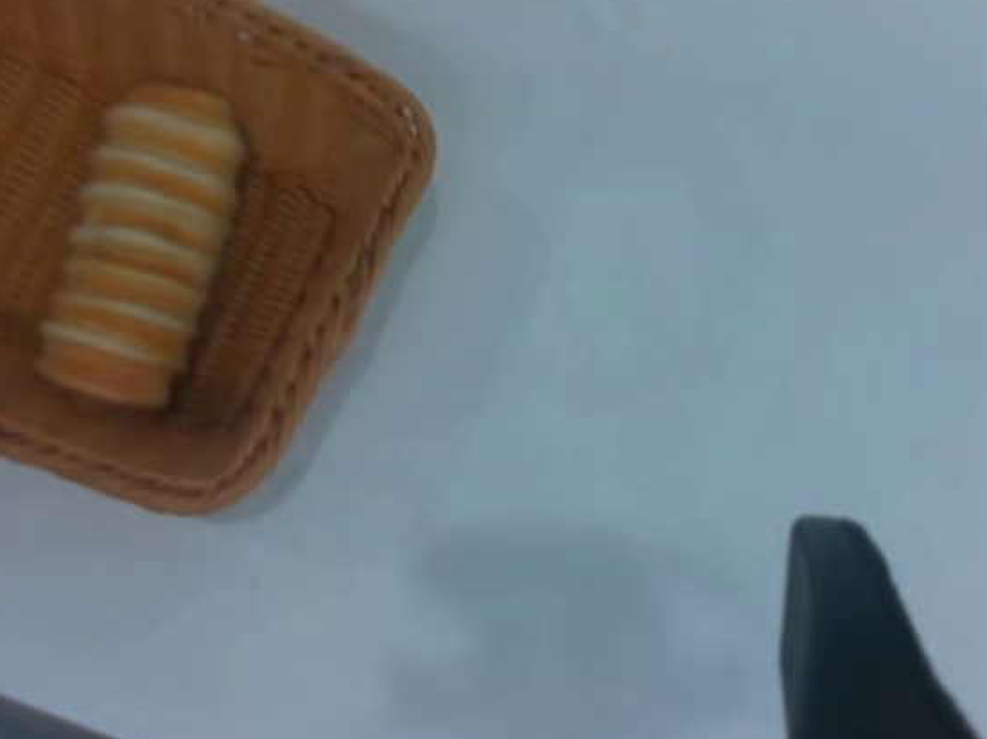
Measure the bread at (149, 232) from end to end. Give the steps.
True span ≈ 14.3 cm
Endpoints: (101, 398), (190, 92)
Apparent span = √((190 - 101)² + (398 - 92)²) = 319 px
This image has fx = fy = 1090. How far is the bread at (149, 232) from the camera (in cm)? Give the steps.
Depth = focal length · true span / apparent span = 1090 · 14.3 / 319 = 48.9 cm
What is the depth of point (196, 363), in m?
0.514
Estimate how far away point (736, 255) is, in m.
0.578
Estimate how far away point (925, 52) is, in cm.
61.7
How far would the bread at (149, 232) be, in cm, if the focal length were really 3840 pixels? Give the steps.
Depth = focal length · true span / apparent span = 3840 · 14.3 / 319 = 172.1 cm
